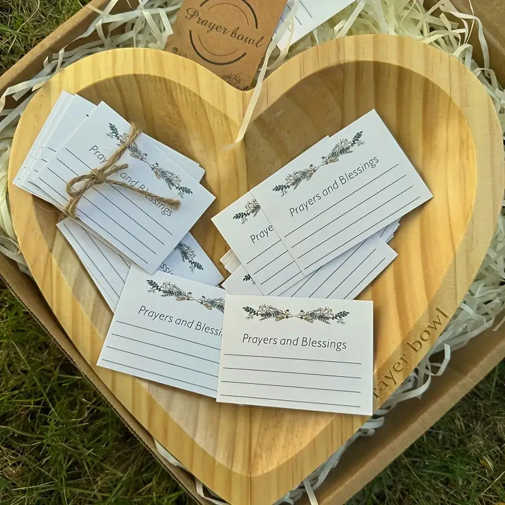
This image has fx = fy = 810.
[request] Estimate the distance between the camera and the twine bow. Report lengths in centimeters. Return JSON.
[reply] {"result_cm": 43.1}
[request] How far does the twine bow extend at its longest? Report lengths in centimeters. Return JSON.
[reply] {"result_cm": 5.8}
